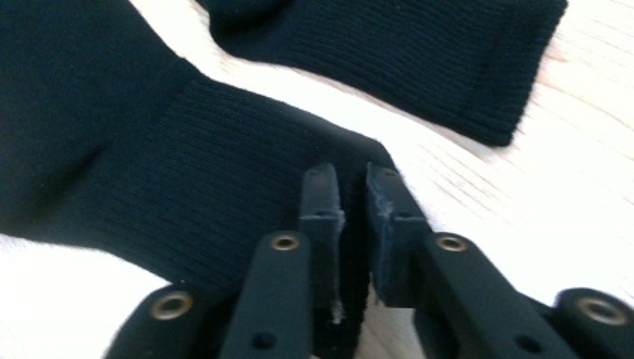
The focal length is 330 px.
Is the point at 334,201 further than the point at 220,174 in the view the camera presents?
No

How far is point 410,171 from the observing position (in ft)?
0.392

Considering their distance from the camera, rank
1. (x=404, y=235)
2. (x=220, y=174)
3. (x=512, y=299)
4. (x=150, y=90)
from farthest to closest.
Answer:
(x=150, y=90) → (x=220, y=174) → (x=404, y=235) → (x=512, y=299)

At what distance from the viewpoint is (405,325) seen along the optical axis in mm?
96

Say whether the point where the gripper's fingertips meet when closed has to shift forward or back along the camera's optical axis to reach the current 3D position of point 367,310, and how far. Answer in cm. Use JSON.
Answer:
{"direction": "back", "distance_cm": 2.7}

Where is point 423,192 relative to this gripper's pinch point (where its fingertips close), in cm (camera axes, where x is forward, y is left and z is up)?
(0.4, -3.0, 0.2)

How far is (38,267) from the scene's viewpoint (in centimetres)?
11.0

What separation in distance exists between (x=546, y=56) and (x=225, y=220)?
0.478 feet

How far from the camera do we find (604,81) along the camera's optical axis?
132 mm

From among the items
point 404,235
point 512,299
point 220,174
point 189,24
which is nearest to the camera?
point 512,299

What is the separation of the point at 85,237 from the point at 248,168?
51 mm

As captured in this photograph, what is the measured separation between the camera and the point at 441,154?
122 millimetres

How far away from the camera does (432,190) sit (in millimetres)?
116

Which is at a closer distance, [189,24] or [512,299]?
[512,299]

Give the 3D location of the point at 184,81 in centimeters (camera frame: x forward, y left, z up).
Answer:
(12.9, 5.3, 3.9)

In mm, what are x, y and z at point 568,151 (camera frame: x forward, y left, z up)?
(120, -94, 10)

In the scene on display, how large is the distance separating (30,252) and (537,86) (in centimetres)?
19.6

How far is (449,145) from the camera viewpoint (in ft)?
0.404

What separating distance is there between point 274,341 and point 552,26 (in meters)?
0.149

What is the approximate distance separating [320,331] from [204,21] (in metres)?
0.146

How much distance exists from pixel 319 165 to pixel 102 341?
0.284 feet

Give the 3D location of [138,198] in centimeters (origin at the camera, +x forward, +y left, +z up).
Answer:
(9.8, 5.4, -0.6)

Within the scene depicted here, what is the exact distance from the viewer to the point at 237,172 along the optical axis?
10.4 cm

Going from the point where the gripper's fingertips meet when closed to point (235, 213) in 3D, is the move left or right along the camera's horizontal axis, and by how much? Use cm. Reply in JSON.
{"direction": "left", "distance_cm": 3.3}

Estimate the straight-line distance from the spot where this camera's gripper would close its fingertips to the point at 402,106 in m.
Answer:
0.041

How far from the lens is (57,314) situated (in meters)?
0.103

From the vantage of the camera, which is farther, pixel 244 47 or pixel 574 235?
pixel 244 47
